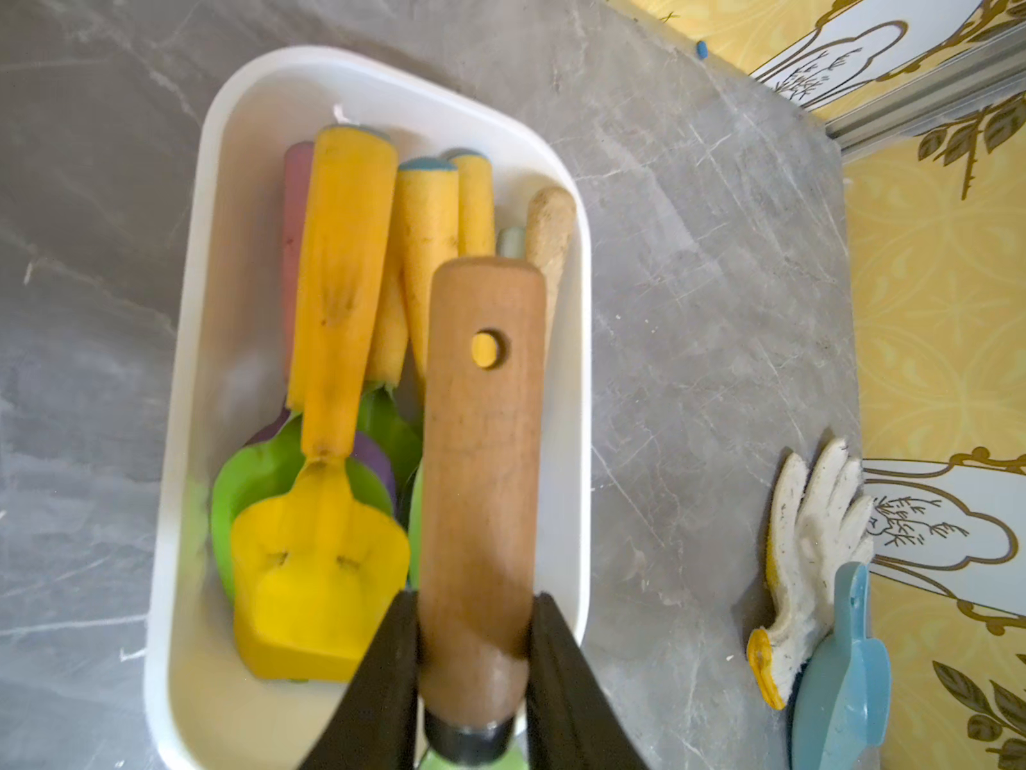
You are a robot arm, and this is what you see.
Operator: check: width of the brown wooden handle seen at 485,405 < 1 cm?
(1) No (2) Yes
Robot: 1
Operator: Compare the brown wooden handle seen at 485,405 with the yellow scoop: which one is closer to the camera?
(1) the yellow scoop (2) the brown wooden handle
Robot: 2
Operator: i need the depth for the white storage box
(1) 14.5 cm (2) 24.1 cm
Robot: 1
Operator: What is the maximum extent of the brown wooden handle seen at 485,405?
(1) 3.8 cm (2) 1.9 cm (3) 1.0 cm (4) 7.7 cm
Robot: 4
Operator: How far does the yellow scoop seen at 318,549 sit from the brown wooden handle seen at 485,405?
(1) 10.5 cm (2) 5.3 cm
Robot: 1
